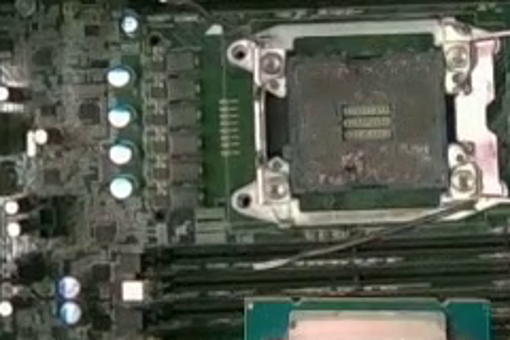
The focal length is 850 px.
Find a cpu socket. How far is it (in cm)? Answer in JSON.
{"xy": [375, 134], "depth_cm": 31.8}
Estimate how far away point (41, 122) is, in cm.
32.2
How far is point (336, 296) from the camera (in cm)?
31.5
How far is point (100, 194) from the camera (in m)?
0.320
